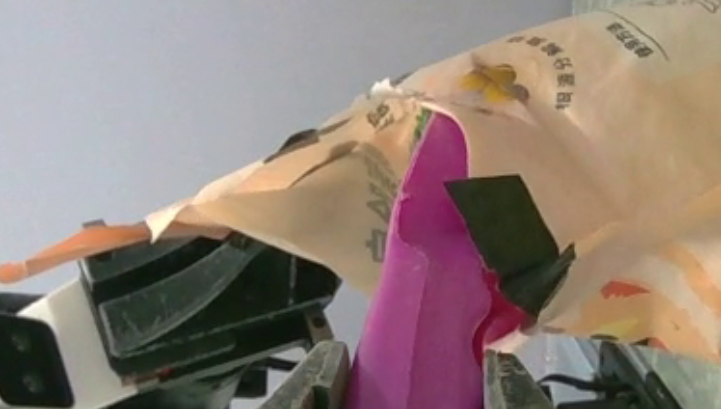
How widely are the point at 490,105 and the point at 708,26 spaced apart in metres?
0.07

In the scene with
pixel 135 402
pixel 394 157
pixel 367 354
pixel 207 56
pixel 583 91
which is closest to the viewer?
pixel 367 354

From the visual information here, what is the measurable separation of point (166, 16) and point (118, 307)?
489 millimetres

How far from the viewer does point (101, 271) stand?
0.36m

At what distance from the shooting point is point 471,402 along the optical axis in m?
0.12

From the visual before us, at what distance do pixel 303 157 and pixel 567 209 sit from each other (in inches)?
3.83

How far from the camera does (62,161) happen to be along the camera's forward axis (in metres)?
0.84

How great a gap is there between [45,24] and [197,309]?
1.751ft

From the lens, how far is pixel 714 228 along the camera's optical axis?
0.649 ft

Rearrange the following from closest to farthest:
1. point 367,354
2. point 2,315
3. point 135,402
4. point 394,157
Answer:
point 367,354 → point 394,157 → point 2,315 → point 135,402

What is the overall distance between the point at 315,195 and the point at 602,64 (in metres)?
0.09

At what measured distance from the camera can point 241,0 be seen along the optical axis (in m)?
0.79

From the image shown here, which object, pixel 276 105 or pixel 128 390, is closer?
pixel 128 390

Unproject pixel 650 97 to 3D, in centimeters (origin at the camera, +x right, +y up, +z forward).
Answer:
(7.1, 2.6, 20.0)

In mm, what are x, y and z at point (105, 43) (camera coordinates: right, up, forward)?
(-230, 145, 802)

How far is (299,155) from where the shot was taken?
262 millimetres

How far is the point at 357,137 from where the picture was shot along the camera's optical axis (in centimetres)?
25.4

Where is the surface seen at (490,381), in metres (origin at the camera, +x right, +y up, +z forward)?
(0.019, -0.025, 0.117)

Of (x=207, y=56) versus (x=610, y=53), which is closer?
(x=610, y=53)

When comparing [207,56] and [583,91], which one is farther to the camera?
[207,56]

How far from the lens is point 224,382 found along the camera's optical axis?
43.0cm

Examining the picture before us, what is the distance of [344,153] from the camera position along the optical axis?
25.5 centimetres

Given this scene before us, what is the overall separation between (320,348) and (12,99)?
75.8 centimetres
